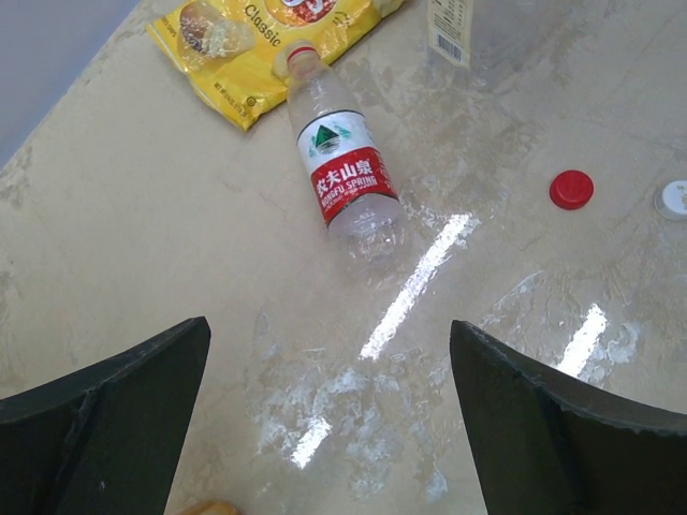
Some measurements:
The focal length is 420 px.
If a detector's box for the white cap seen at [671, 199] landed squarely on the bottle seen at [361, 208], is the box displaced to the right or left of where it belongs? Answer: Left
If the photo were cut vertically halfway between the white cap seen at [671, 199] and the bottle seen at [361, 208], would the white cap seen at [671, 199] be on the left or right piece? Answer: Right
